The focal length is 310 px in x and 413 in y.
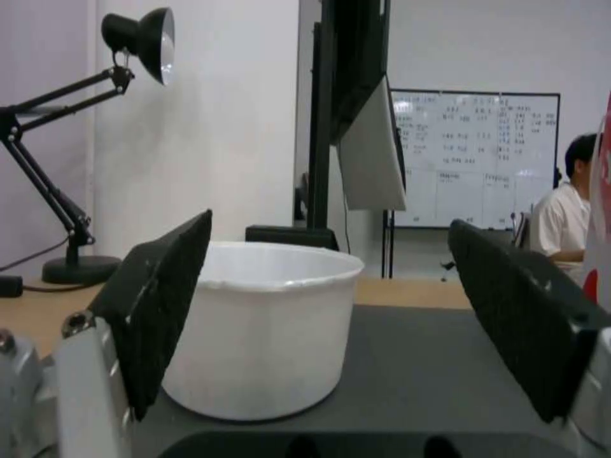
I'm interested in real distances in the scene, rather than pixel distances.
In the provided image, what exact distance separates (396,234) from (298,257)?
270.4 cm

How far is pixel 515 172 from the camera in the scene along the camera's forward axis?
289.2 cm

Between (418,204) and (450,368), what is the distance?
8.789 feet

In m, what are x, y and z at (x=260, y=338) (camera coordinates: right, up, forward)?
(-0.035, -0.064, 0.240)

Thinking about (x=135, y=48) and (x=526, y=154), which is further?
(x=526, y=154)

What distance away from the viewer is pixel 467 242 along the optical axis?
0.114 m

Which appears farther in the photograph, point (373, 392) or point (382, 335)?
point (382, 335)

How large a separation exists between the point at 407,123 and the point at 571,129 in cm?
159.5

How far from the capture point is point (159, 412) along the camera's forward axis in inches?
10.39

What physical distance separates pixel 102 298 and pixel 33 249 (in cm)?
97.6

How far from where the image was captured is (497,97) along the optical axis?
2858mm

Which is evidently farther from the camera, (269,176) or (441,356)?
(269,176)

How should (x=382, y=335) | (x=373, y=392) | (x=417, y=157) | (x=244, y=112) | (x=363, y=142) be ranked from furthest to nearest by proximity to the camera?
(x=417, y=157) > (x=363, y=142) > (x=244, y=112) > (x=382, y=335) > (x=373, y=392)

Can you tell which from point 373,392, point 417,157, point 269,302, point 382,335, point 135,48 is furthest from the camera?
point 417,157

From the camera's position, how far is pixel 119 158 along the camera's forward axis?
839mm

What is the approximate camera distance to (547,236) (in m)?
1.838

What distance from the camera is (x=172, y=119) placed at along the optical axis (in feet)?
2.754

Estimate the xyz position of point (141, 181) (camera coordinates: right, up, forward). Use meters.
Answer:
(-0.449, 0.096, 0.842)

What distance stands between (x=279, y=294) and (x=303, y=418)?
9.3 centimetres

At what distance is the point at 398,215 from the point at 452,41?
4.376ft

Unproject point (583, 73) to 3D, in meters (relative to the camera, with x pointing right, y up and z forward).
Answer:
(2.629, 1.092, 2.893)

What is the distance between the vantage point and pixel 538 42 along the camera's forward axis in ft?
9.454

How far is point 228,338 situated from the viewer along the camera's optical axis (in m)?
0.239
